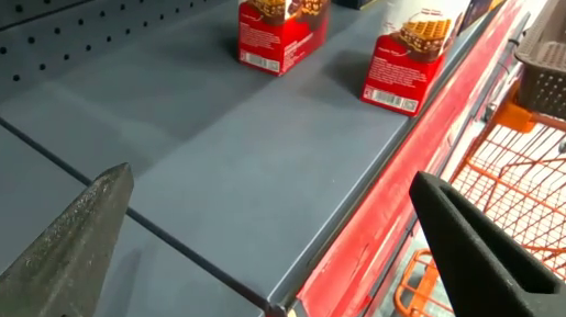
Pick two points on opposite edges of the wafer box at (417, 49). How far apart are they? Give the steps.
Actual span ≈ 5.1 cm
Edge pixels: (379, 37), (444, 58)
Span in the image = √((444 − 379)² + (58 − 37)²) = 68 px
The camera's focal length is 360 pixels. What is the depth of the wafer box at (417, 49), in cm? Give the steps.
Depth = focal length × actual span / span in the image = 360 × 5.1 / 68 = 27.0 cm
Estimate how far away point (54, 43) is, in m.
0.31
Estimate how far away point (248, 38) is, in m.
0.33
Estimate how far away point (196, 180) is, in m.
0.23
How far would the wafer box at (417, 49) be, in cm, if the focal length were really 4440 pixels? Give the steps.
Depth = focal length × actual span / span in the image = 4440 × 5.1 / 68 = 333.0 cm
